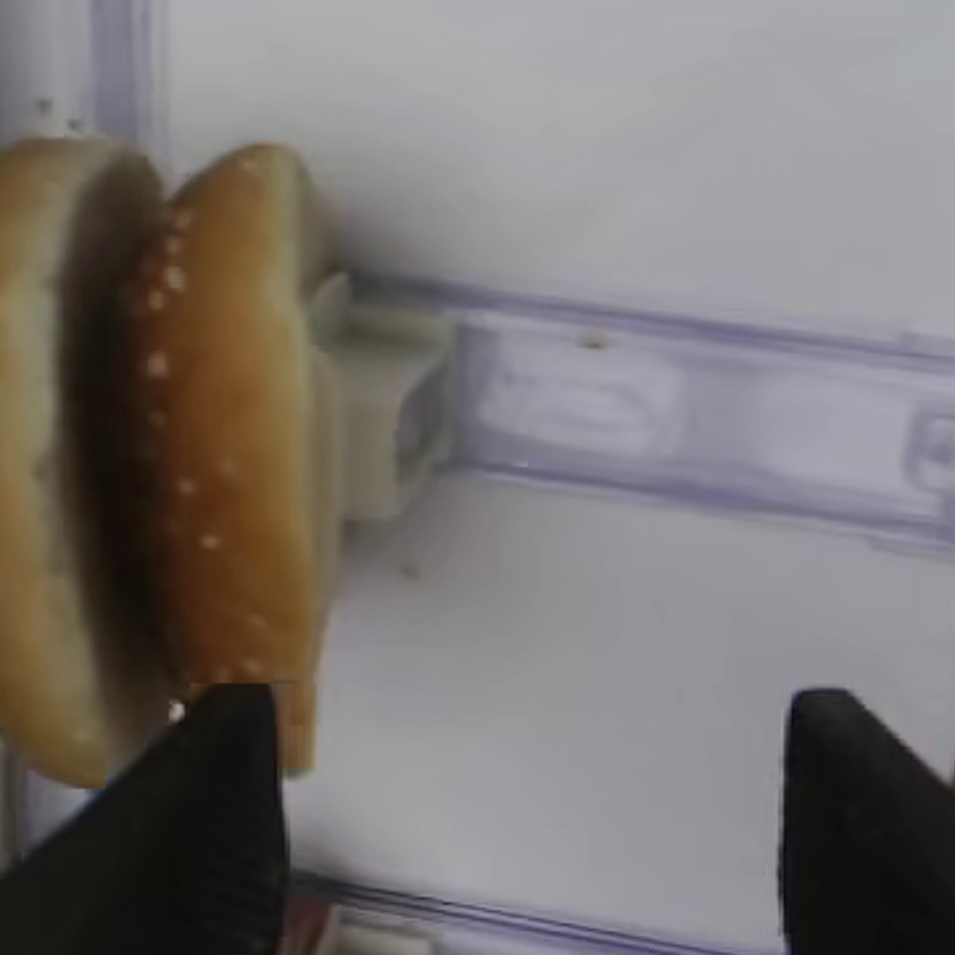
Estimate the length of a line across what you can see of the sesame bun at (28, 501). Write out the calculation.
Real size ≈ 7.5 cm
Opposite edges: (23, 143), (33, 763)
Apparent size = sqrt((33 - 23)^2 + (763 - 143)^2) = 620 px
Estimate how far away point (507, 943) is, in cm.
26.5
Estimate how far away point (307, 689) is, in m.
0.159
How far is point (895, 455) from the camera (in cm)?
22.1
